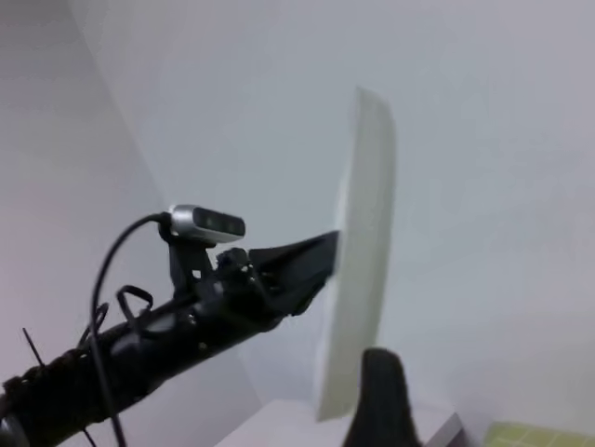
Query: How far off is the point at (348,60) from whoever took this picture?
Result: Looking through the camera, the point at (348,60) is about 70.4 centimeters away.
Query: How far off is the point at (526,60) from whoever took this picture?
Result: Looking through the camera, the point at (526,60) is about 55.8 centimeters away.
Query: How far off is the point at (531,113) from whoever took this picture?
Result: Looking through the camera, the point at (531,113) is about 57.4 centimeters away.
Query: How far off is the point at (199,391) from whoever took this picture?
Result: Looking through the camera, the point at (199,391) is about 116.6 centimeters away.
